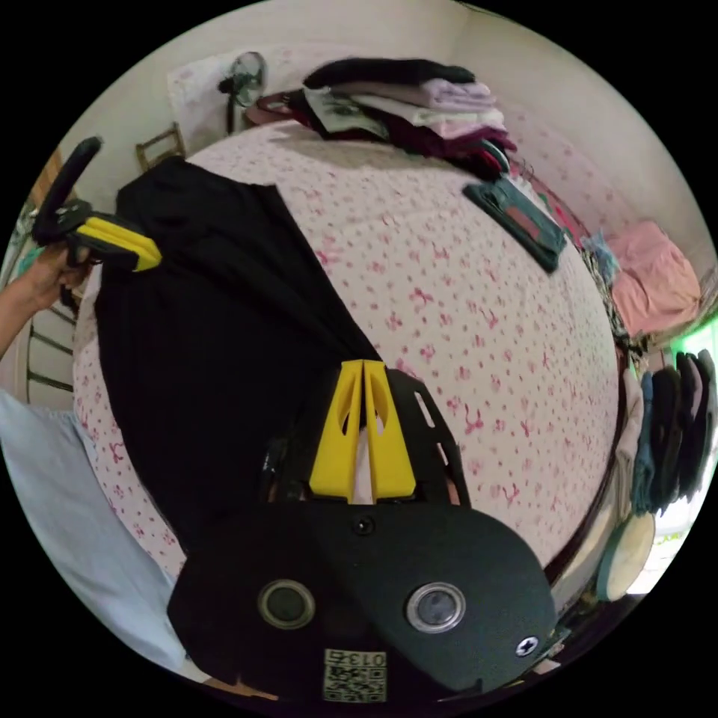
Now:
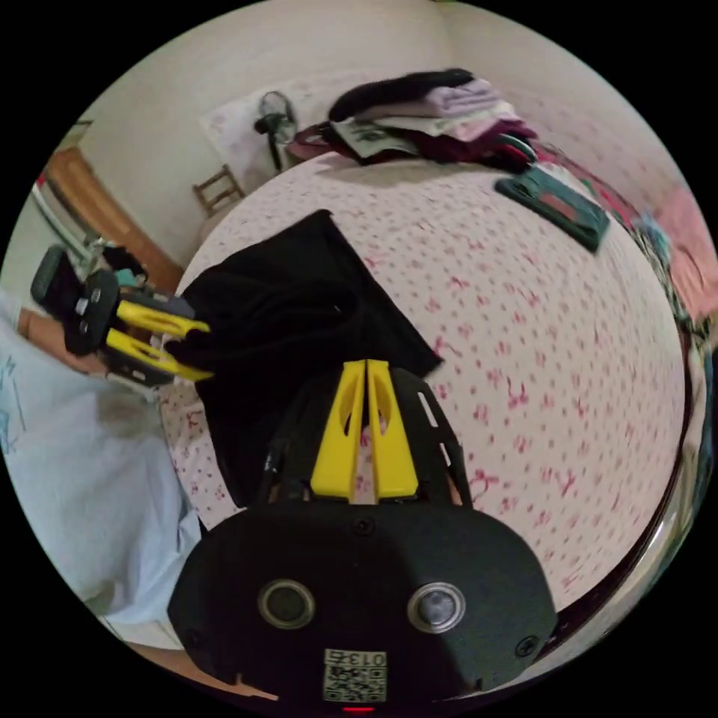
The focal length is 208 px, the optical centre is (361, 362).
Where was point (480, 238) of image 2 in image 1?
[446, 245]
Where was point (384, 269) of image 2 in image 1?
[339, 268]
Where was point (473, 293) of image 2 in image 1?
[436, 309]
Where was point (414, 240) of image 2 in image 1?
[376, 237]
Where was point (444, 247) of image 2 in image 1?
[408, 250]
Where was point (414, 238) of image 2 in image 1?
[376, 235]
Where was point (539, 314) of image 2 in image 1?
[497, 336]
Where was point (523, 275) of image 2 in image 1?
[485, 293]
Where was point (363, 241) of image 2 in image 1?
[316, 230]
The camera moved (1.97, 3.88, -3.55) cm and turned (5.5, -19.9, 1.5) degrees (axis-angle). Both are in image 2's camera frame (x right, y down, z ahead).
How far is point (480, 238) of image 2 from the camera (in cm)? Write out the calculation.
Match in image 1: (446, 245)
Lens distortion: too large to triangulate
Depth by eye: about 24.9 cm
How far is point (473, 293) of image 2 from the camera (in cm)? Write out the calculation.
Match in image 1: (436, 309)
Lens distortion: too large to triangulate
Depth by eye: about 21.6 cm
